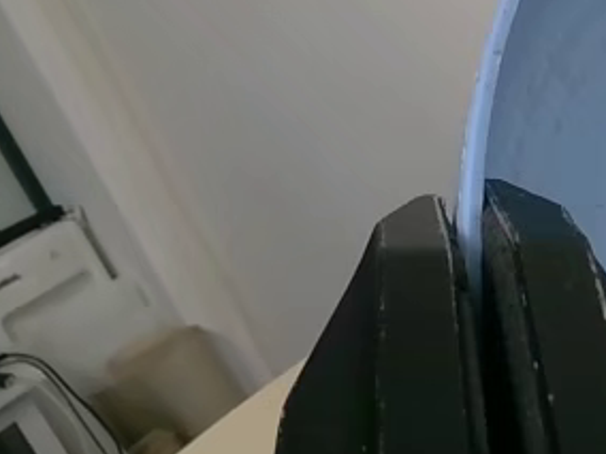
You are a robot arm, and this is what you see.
In this photo, of the point at x=517, y=154 and the point at x=376, y=352, the one closer to the camera is the point at x=376, y=352.
The camera sees the point at x=528, y=431 at a depth of 2.6 inches.
Measured from the camera, the point at x=587, y=52 is 4.7 inches away.
The point at x=555, y=393 lies at roughly 2.5 inches from the camera.
The camera sees the point at x=472, y=371 at a depth of 2.7 inches.
Measured point to point, the point at x=555, y=393 and the point at x=517, y=154 are 2.1 inches apart.
